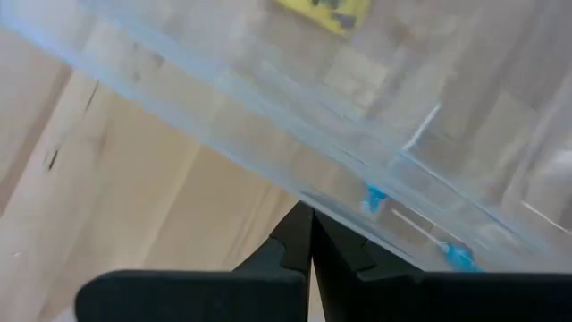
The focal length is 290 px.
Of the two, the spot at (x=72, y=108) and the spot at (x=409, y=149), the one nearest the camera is the spot at (x=72, y=108).
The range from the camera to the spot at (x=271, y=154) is 7.9 inches.
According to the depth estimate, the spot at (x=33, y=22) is 6.7 inches from the camera.
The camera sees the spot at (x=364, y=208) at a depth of 8.4 inches.
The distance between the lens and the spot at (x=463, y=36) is 8.5 inches.
